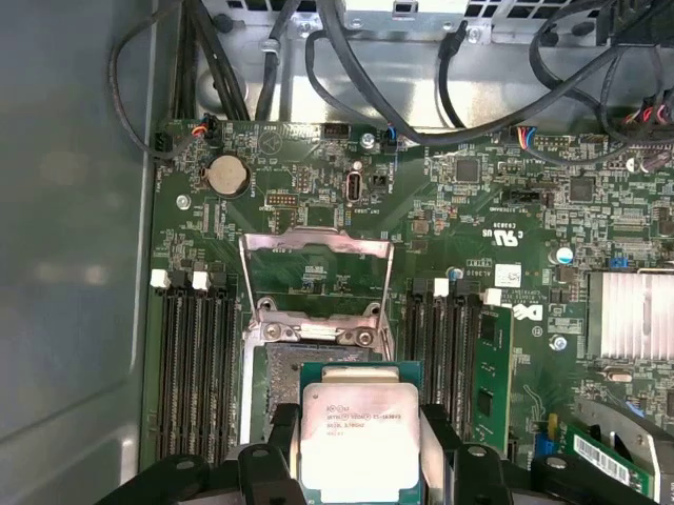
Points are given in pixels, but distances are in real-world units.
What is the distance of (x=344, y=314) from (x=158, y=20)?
0.557ft

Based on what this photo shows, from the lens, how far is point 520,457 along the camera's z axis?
0.209m

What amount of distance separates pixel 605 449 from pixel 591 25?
21.1 centimetres

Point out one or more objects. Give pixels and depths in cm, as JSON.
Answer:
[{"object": "crowded green motherboard", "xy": [317, 179], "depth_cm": 21.6}, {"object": "cpu cover", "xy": [317, 240], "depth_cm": 21.4}]

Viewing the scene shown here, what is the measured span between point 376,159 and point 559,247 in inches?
4.07

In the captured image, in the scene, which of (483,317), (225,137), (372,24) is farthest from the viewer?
(225,137)

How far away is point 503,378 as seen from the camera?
179mm

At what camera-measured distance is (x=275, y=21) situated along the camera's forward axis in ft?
0.762

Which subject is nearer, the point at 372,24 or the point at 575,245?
the point at 372,24

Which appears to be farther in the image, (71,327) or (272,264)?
(272,264)

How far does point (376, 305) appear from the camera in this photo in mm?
213

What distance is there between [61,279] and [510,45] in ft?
0.813

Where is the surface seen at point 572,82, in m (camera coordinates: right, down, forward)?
(0.112, -0.082, 0.195)

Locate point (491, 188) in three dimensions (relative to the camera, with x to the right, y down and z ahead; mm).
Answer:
(80, -35, 213)

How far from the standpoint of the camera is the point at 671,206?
210mm

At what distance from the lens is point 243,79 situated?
0.772 feet

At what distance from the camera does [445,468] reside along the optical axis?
4.35 inches

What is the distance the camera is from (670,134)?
0.207m
